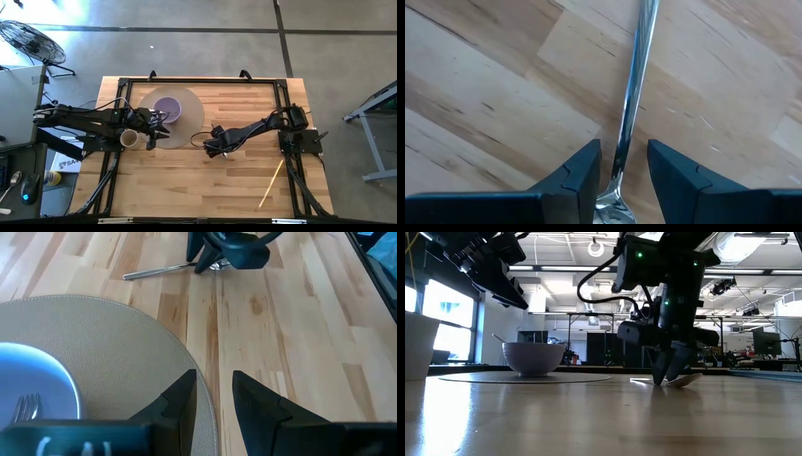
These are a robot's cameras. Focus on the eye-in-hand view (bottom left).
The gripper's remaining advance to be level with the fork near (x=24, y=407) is 7.2 centimeters.
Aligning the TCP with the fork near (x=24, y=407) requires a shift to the left.
